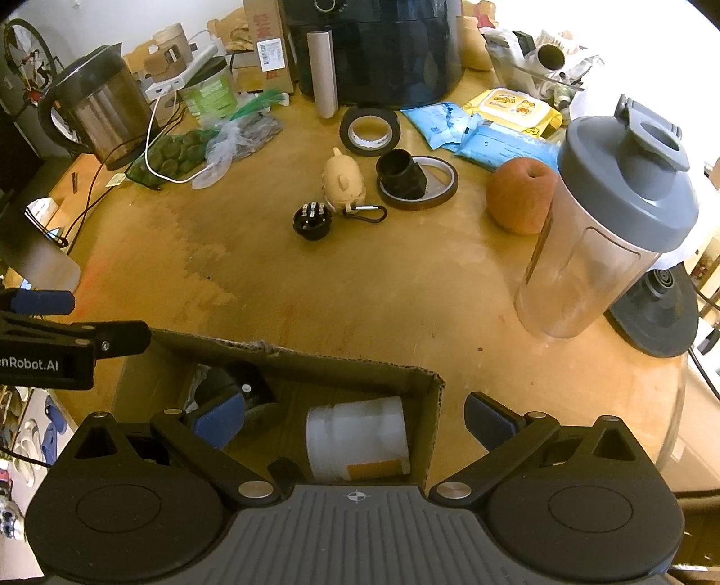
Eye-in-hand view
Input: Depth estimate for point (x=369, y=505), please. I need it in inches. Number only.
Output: 2.1
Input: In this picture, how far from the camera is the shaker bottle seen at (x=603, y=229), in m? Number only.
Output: 0.137
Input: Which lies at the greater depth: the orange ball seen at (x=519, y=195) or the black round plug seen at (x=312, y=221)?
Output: black round plug
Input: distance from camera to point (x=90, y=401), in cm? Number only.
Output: 29.9
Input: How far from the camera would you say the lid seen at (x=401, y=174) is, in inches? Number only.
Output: 12.2
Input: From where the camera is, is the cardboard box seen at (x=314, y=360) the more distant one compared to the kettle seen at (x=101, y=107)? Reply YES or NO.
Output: NO
